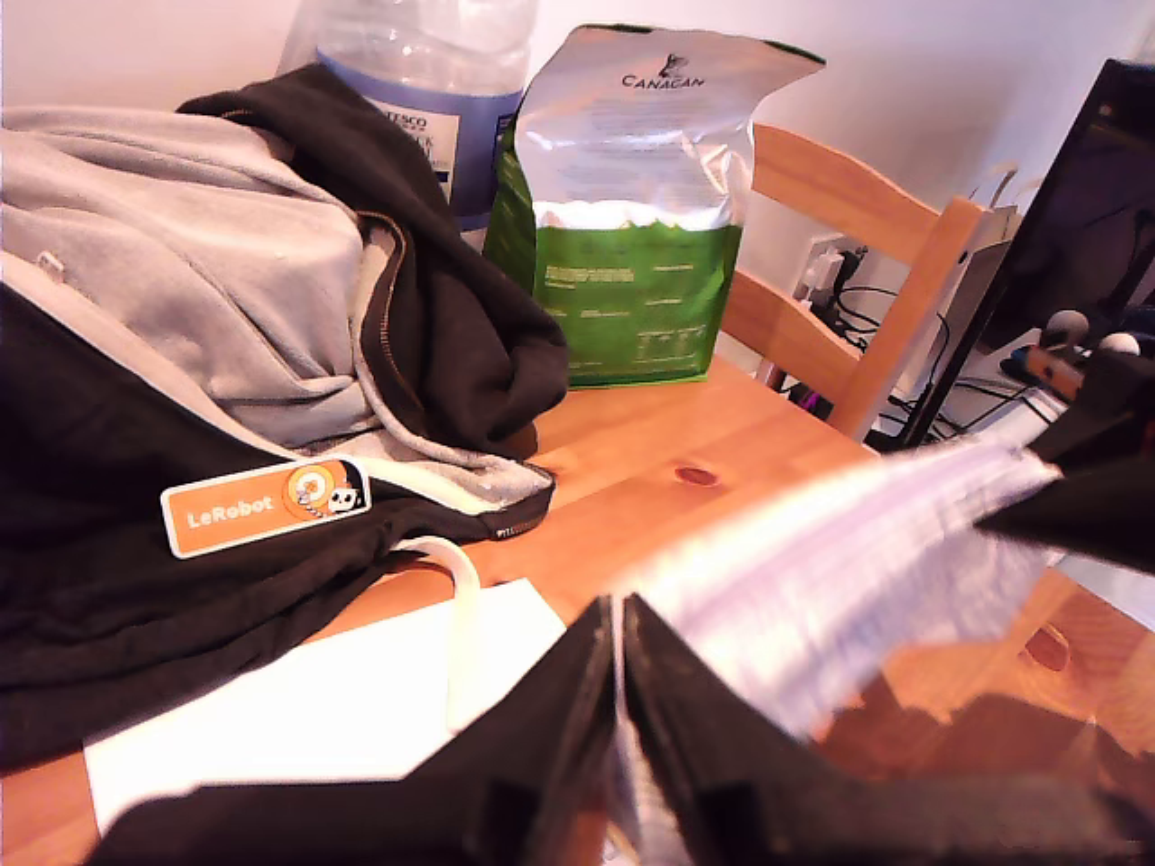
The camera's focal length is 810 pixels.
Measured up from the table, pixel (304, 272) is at 117 millimeters.
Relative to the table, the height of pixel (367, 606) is 0 millimeters.
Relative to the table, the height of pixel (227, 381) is 71 millimeters.
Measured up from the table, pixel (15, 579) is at 21 millimeters.
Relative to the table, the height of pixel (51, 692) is 17 millimeters.
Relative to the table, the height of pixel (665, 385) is 0 millimeters.
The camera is 319 millimeters above the table.
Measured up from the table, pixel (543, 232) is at 125 millimeters.
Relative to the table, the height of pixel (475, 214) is 91 millimeters.
